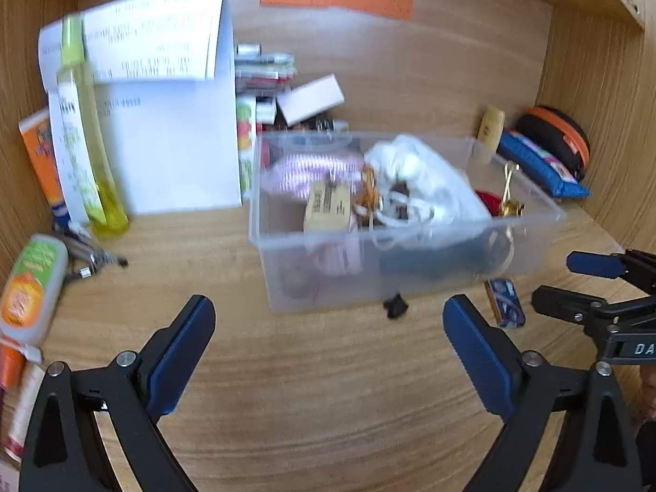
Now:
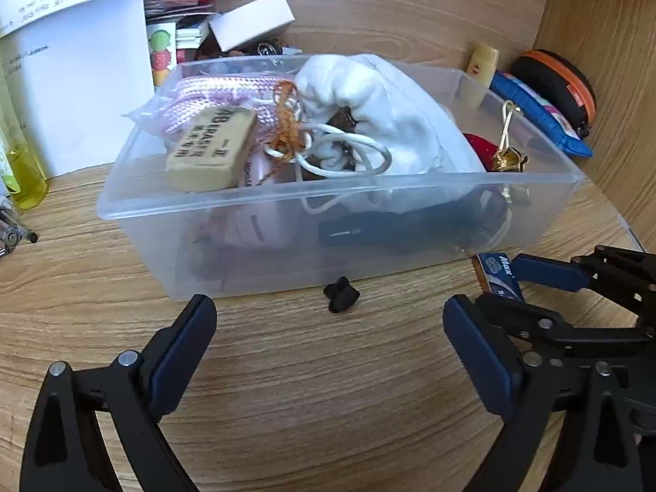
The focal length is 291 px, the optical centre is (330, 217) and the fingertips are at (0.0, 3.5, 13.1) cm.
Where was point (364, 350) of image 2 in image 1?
[413, 343]
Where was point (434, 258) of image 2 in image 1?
[457, 281]
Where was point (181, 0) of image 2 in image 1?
[262, 83]
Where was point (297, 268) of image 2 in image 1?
[364, 289]
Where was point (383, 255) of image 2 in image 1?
[424, 278]
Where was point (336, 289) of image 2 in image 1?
[392, 302]
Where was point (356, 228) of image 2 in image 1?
[405, 259]
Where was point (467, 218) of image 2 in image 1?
[480, 252]
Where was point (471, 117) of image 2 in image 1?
[484, 173]
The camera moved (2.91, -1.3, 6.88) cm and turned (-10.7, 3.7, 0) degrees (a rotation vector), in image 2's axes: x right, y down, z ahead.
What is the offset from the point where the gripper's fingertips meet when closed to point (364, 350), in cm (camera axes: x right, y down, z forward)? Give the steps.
Match in image 1: (413, 343)
Lens distortion: too large to triangulate
Depth by eye ≈ 13.0 cm
Right of the camera ≈ 1.6 cm
Down from the camera ≈ 6.5 cm
From the fingertips = (right, down, depth) − fingertips = (1.6, 6.5, 13.0) − (0.0, 3.5, 13.1) = (1.6, 3.0, -0.1) cm
Between the fingers? no
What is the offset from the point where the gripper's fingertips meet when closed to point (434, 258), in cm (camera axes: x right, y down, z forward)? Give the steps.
Match in image 1: (457, 281)
Lens distortion: too large to triangulate
Depth by eye ≈ 16.0 cm
Right of the camera ≈ 6.0 cm
Down from the camera ≈ 2.4 cm
From the fingertips = (right, down, depth) − fingertips = (6.0, 2.4, 16.0) − (0.0, 3.5, 13.1) = (6.0, -1.1, 2.9) cm
Between the fingers? no
